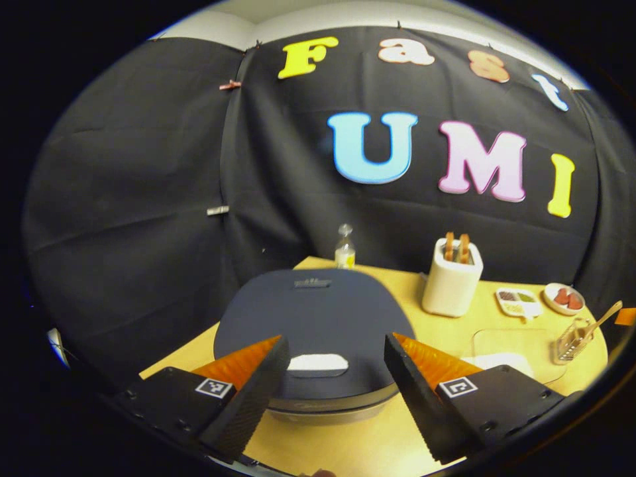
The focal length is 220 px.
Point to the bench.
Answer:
[363, 444]

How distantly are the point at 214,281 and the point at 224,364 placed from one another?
92.5cm

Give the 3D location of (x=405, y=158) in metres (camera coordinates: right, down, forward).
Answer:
(0.302, -0.321, 0.647)

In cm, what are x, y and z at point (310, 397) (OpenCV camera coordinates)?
(-1.0, 14.3, 12.2)

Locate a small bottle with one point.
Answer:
[345, 247]

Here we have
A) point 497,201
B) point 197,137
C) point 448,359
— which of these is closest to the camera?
point 448,359

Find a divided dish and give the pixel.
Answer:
(517, 302)

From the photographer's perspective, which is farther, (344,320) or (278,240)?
(278,240)

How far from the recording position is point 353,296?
0.860 ft

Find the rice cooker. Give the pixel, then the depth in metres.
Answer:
[315,334], 0.197 metres

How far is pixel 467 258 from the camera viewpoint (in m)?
0.405

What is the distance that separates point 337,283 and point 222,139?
38.52 inches

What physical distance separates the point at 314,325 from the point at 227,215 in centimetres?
89.3

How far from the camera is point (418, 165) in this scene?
0.636 metres

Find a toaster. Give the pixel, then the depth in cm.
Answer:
(452, 286), 40.3 cm

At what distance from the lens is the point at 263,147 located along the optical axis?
0.860 metres

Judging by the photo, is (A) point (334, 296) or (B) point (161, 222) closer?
(A) point (334, 296)

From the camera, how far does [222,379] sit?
0.233 ft

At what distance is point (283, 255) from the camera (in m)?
0.953

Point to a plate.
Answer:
(564, 298)

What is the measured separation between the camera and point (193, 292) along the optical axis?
773mm

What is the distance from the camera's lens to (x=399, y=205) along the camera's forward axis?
701 millimetres

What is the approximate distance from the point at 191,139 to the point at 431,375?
1031 millimetres
